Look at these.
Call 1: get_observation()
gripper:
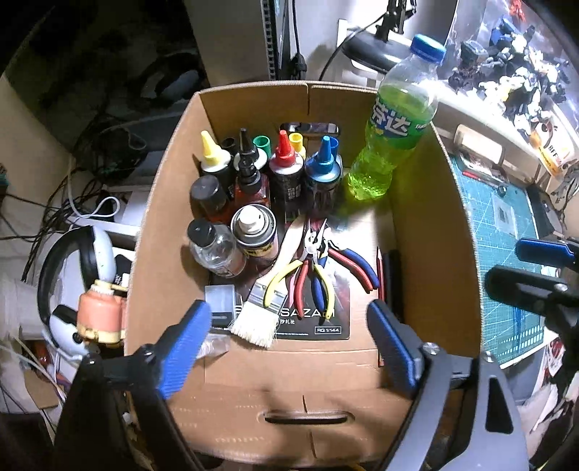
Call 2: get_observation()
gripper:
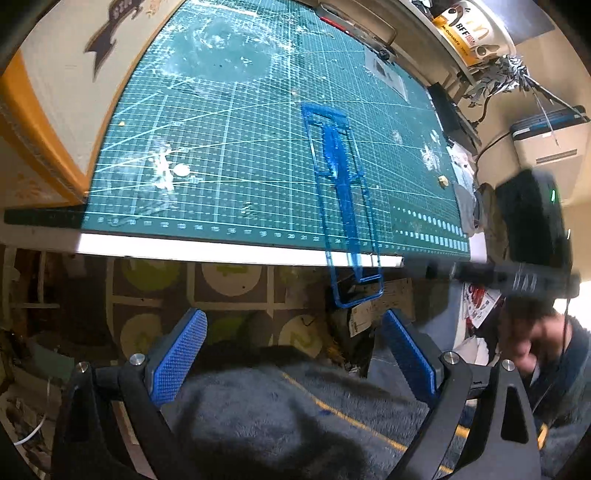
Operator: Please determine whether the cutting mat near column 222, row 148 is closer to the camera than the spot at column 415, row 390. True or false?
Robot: false
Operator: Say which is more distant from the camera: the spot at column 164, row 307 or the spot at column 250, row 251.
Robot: the spot at column 164, row 307
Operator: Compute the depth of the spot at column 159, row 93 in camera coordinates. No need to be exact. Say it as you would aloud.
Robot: eleven centimetres
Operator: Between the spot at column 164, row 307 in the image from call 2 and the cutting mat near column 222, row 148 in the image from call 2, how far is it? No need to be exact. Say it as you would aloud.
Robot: seventy-eight centimetres
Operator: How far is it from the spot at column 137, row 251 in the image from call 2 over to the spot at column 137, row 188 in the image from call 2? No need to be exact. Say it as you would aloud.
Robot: four centimetres
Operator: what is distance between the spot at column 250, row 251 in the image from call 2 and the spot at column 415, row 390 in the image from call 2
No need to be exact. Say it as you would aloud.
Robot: twelve centimetres
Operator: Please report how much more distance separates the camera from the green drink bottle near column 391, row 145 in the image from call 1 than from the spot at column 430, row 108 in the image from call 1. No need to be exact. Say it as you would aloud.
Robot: six centimetres
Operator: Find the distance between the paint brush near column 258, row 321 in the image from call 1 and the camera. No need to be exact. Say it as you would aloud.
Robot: twenty-five centimetres
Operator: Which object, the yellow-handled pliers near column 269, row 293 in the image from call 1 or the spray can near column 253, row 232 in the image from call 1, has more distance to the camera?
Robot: the yellow-handled pliers
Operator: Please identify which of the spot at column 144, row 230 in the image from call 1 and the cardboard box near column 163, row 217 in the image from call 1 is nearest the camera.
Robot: the spot at column 144, row 230 in the image from call 1
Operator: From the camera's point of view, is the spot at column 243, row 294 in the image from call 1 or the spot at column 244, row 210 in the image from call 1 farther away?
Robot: the spot at column 243, row 294 in the image from call 1
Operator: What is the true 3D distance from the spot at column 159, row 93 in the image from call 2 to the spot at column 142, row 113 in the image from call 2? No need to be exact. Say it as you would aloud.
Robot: two centimetres
